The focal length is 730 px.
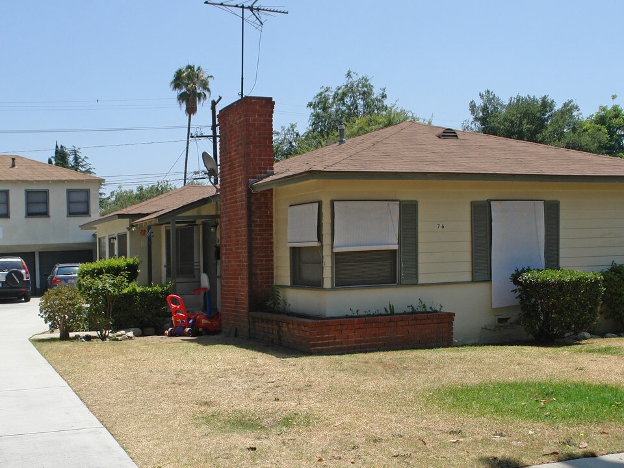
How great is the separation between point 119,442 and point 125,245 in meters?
16.6

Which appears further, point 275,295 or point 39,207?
point 39,207

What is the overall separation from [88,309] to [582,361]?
929 cm

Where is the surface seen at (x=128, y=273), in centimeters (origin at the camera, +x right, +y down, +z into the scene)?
(-415, 90, 1642)

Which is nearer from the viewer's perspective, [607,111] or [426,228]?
[426,228]

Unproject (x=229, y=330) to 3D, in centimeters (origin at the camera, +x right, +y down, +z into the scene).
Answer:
(-158, 184, 1396)

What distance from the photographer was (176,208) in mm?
15987

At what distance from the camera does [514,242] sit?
13.3m

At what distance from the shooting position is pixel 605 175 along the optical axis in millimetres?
13442

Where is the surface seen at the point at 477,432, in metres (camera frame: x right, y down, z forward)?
(1.43, 1.71, 6.41)

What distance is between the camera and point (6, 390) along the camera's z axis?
8.85 m

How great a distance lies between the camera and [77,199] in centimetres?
3226

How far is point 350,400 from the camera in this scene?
776cm

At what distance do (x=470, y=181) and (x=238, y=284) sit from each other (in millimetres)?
4538

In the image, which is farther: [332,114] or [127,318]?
[332,114]

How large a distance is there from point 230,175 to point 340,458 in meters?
8.88

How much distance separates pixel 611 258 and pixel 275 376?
8031 mm

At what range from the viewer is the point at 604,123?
57.8 meters

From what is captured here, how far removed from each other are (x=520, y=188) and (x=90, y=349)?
8070 millimetres

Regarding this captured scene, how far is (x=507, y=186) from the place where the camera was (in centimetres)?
1320

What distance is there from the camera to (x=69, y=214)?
32.1 meters

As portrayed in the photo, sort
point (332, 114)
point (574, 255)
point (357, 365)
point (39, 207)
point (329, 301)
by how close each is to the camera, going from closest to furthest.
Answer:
point (357, 365)
point (329, 301)
point (574, 255)
point (39, 207)
point (332, 114)

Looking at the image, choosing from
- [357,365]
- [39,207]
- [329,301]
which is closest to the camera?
[357,365]
